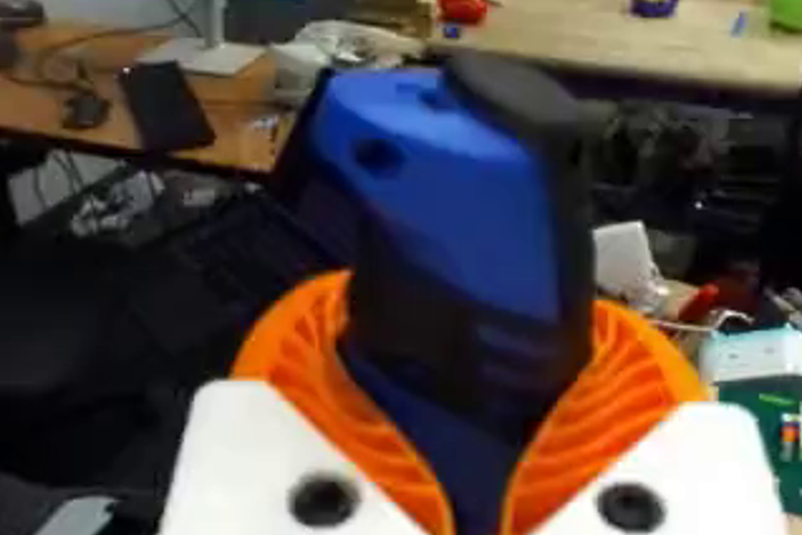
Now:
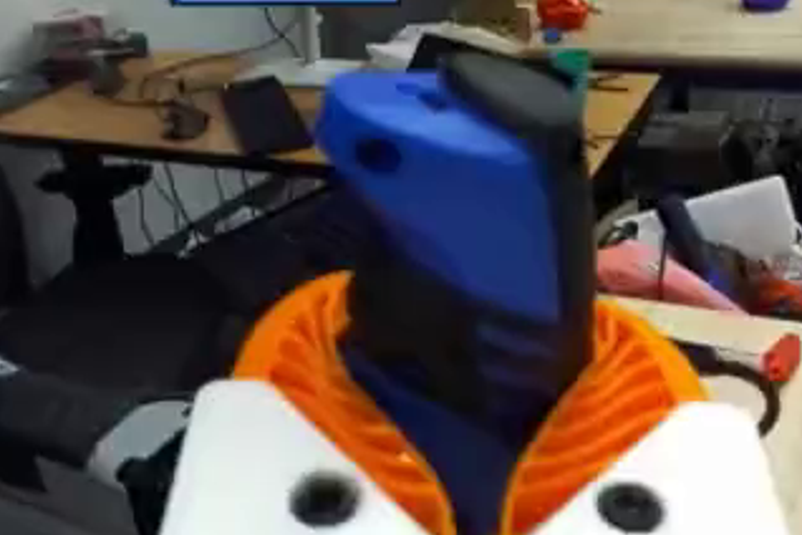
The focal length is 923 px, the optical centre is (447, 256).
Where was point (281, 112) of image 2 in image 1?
[182, 101]
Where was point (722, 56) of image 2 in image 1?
[607, 65]
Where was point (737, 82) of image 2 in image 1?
[622, 90]
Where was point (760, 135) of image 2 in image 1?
[644, 128]
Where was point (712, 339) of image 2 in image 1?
hidden
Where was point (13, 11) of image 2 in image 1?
out of view
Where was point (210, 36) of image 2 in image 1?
out of view
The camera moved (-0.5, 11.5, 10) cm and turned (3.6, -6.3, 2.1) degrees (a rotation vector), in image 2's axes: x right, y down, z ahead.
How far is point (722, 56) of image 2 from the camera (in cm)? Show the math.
Same point in image 1: (607, 65)
Lens distortion: small
Without the rotation = (607, 65) rotated by (-3.6, 6.3, -2.1) degrees = (705, 113)
Shift in y = 113 - 56 = 57 px
Pixels from centre = 113 - 256 = -143 px
Depth = (focal length * move down - pixels from centre * move ahead) / shift = (923 * 11.5 - (-143) * 10) / 57 = (10614.5 - (-1430)) / 57 = 12044.5 / 57 = 211.3 cm
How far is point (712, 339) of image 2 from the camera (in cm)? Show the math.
Same point in image 1: hidden, so can't triangulate
Depth by eye: about 86.2 cm
